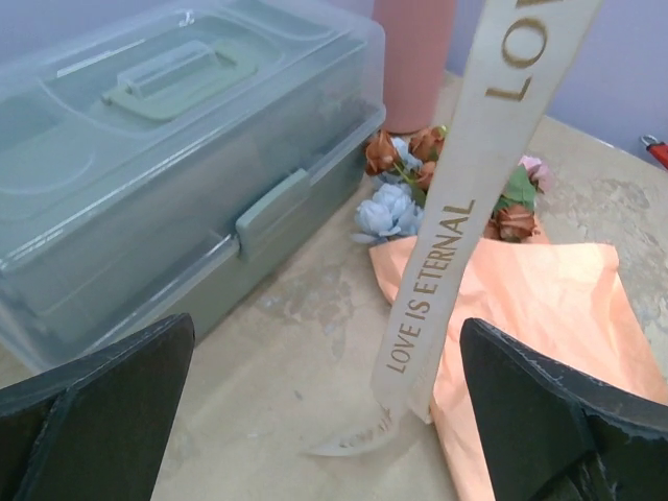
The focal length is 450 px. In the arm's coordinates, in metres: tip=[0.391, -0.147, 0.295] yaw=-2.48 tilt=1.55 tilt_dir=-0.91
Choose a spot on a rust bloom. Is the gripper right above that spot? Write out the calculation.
Rust bloom: at (380, 151)
Spot straight below the gripper: below the image
Gap right in the image ≈ 0.057 m
Gap up in the image ≈ 0.341 m
Image right, in the arm's axes = (cos(yaw), sin(yaw)) = (cos(-2.48), sin(-2.48)) = (-0.789, -0.614)
Image up, in the arm's axes = (-sin(yaw), cos(yaw)) = (0.614, -0.789)
Move = gap right × image right + gap up × image up = 0.057 × (-0.789, -0.614) + 0.341 × (0.614, -0.789) = (0.164, -0.304) m
New position = tip + move = (0.391, -0.147) + (0.164, -0.304) = (0.555, -0.451) m
Length of the move = √(0.164² + (-0.304)²) = 0.345 m
Lined up (within 0.02 m)? 0.345 ≥ 0.02, so no
